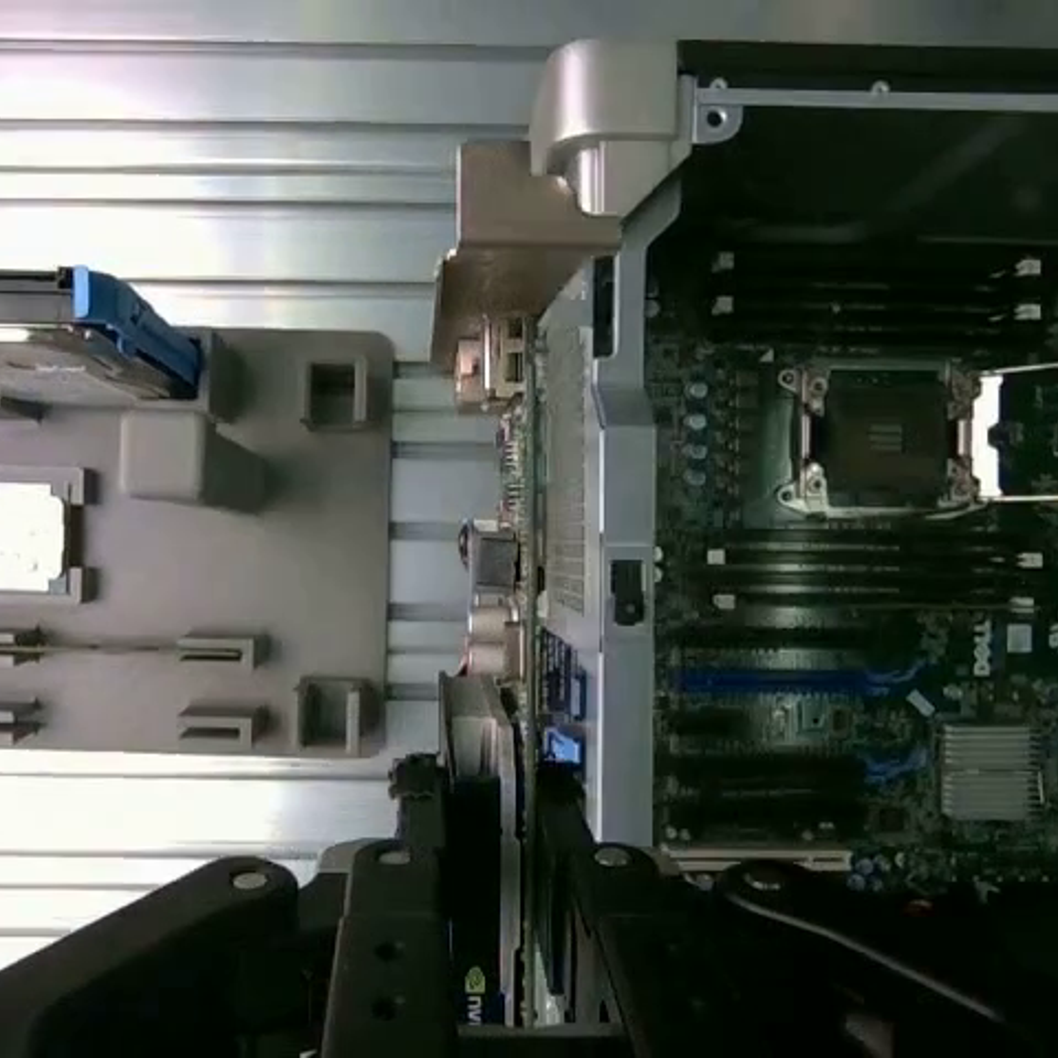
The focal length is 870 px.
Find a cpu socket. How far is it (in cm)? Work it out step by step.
Location: (878, 446)
Endpoints: (792, 439), (968, 439)
Span in pixels = 968 - 792 = 176 px
Real span: about 8.4 cm
Depth = focal length * real span / span in pixels = 870 * 8.4 / 176 = 41.5 cm
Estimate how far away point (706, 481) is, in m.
0.411
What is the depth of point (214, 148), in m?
0.431
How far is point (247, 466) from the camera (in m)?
0.386
